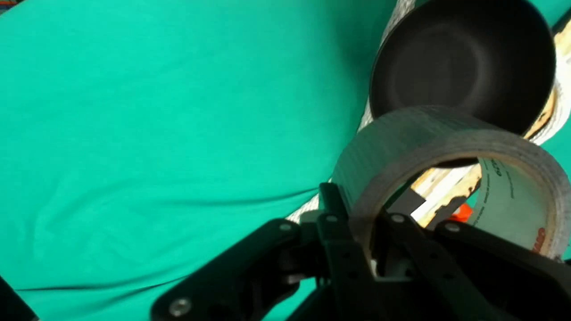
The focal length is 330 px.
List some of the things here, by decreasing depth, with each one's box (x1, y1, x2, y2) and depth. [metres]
- green cloth: [0, 0, 394, 321]; 0.439 m
- black bowl: [370, 0, 556, 135]; 0.353 m

